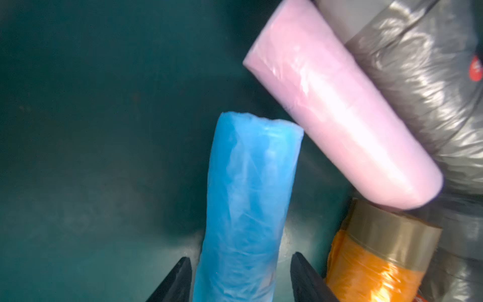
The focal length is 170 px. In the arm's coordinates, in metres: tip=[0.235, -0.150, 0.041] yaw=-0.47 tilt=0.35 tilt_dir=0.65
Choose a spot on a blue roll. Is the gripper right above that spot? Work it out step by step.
Blue roll: pixel (255, 149)
Going straight down, the gripper lands at: (231, 227)
Error right in the image ≈ 0.006 m
Error up in the image ≈ 0.058 m
Image right, in the arm's axes = (cos(yaw), sin(yaw)) = (cos(-0.47), sin(-0.47)) = (0.892, -0.453)
Image up, in the arm's axes = (-sin(yaw), cos(yaw)) = (0.453, 0.892)
Move = error right × image right + error up × image up = 0.006 × (0.892, -0.453) + 0.058 × (0.453, 0.892) = (0.032, 0.049) m
New position = tip + move = (0.235, -0.150) + (0.032, 0.049) = (0.267, -0.101) m
Length of the move = √(0.032² + 0.049²) = 0.059 m
Lined up (within 0.02 m)? 0.059 ≥ 0.02, so no
